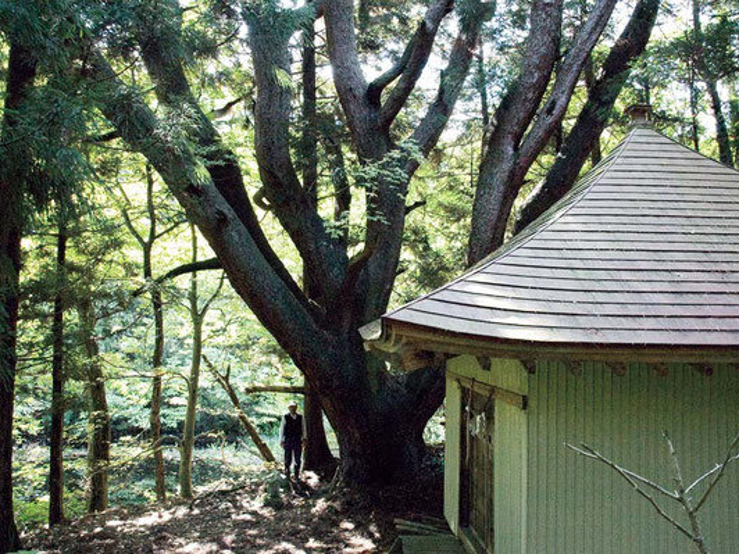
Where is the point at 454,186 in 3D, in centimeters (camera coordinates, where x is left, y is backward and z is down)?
(-165, -1194, -175)

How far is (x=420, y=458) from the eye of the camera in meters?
8.86

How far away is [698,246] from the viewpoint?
5.03 metres

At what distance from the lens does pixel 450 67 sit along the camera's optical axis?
9263 millimetres

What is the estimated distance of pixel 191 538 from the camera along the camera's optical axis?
299 inches

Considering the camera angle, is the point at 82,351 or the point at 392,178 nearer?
the point at 392,178

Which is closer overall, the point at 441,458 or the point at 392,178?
the point at 392,178

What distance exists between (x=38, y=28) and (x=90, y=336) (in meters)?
5.44

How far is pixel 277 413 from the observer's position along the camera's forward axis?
21918 millimetres

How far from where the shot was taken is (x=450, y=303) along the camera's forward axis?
4.29m

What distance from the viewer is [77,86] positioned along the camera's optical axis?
5.05 m

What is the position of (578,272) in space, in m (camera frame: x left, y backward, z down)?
(-1.57, -4.66, -0.03)

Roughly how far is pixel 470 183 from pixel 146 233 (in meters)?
6.61

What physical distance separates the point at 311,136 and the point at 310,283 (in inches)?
94.5

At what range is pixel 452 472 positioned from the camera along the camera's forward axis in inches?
272

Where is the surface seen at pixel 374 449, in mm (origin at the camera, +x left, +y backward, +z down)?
(-65, -8411, 2363)

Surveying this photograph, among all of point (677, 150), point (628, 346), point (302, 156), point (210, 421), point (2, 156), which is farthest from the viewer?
point (210, 421)

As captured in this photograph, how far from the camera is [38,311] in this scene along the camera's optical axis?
7573 millimetres

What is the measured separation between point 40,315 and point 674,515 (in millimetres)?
7112

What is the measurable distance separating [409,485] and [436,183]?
6030mm

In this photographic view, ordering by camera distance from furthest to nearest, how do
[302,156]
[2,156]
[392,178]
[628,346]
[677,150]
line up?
[302,156] → [392,178] → [677,150] → [2,156] → [628,346]

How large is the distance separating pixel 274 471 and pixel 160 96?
5925mm

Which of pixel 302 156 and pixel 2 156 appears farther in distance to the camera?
pixel 302 156
